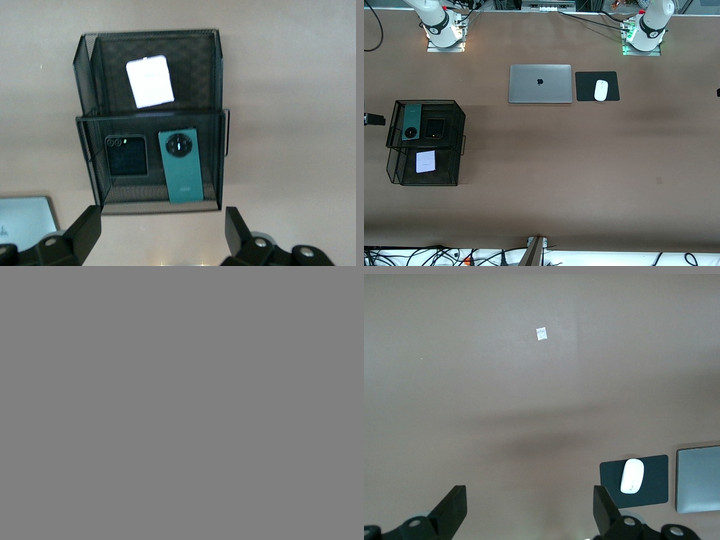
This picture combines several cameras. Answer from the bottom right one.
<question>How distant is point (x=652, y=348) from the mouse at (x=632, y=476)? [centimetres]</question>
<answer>Roughly 36.8cm</answer>
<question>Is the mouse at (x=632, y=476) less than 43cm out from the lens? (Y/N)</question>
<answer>N</answer>
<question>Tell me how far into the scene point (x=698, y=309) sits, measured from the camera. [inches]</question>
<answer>Roughly 21.9in</answer>
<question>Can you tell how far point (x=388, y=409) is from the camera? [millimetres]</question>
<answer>Roughly 594mm</answer>
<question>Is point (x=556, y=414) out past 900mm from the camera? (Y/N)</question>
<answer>N</answer>
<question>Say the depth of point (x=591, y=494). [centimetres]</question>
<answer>Roughly 66.1cm</answer>
